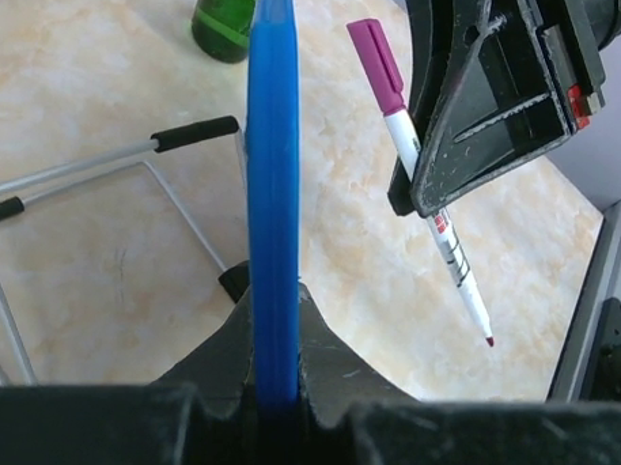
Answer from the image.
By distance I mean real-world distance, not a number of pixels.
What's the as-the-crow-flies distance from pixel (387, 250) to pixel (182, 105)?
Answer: 8.2 inches
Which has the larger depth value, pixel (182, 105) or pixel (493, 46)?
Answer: pixel (182, 105)
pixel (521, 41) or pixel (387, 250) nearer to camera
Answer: pixel (521, 41)
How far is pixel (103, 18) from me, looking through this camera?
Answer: 16.3 inches
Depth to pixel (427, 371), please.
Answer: 16.3 inches
